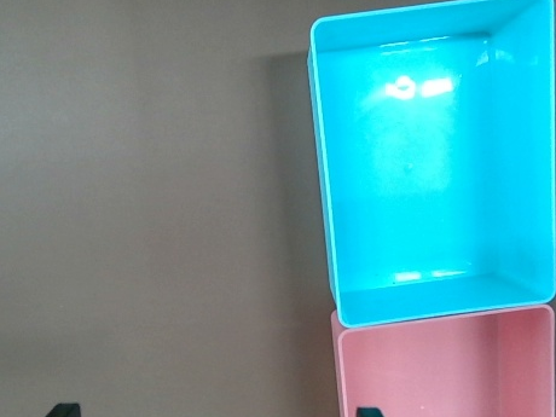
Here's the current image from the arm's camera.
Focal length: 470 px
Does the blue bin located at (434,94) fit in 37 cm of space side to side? yes
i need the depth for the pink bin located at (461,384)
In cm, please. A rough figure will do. 63 cm
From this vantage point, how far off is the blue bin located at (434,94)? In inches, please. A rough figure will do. 22 in
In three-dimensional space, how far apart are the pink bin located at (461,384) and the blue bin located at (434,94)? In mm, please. 383 mm
